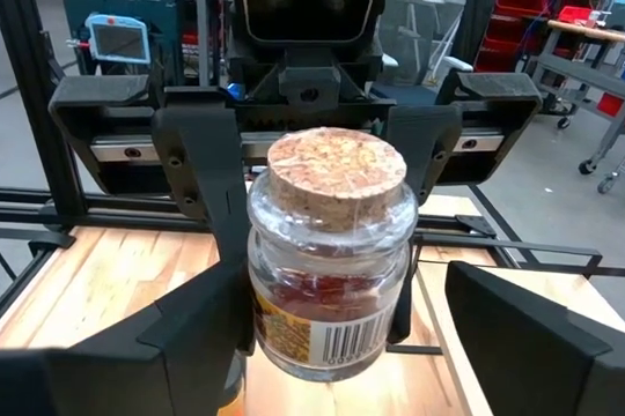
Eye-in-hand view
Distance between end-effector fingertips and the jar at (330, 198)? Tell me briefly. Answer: 4.2 cm, roughly.
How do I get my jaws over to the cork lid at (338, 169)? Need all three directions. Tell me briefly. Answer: The cork lid at (338, 169) is 0.5 cm left, 3.6 cm up and 1.7 cm back.
